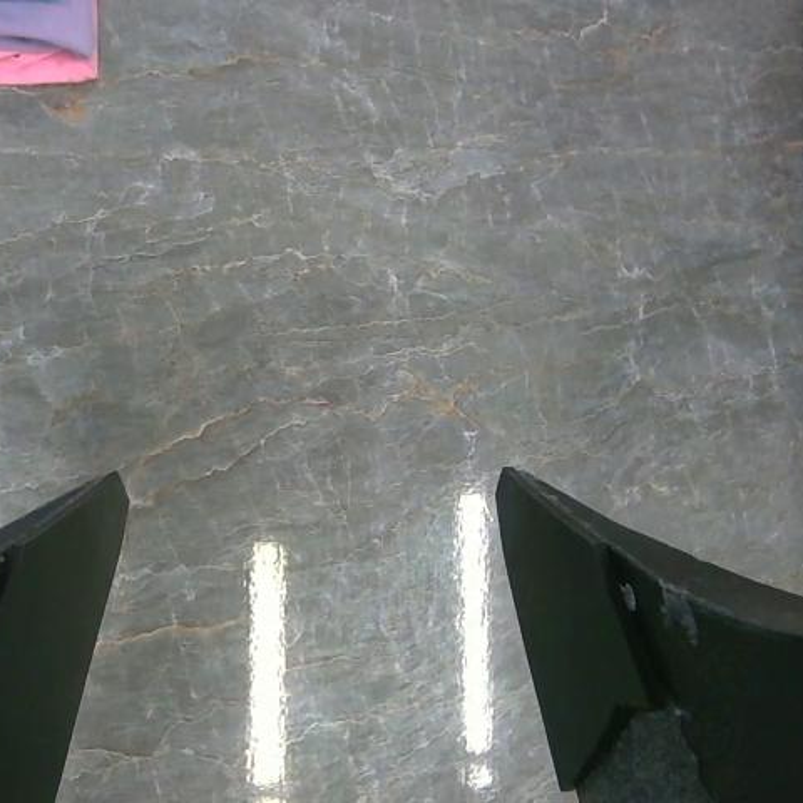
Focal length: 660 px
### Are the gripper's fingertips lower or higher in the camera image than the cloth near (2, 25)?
lower

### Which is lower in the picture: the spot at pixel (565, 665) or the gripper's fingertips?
the spot at pixel (565, 665)

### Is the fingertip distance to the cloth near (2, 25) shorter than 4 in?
no

